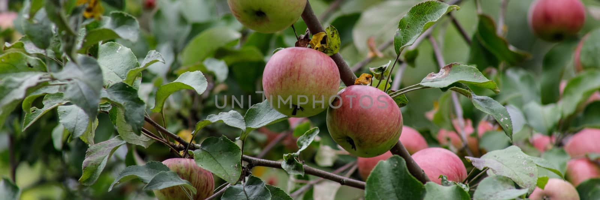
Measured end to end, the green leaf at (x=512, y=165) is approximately 90 millimeters.
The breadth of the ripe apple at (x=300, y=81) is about 65 millimeters.
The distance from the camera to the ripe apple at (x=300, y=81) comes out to 635 millimeters.
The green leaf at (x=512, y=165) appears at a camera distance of 693 millimeters.
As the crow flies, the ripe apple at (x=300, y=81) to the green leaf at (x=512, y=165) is 217 millimeters.
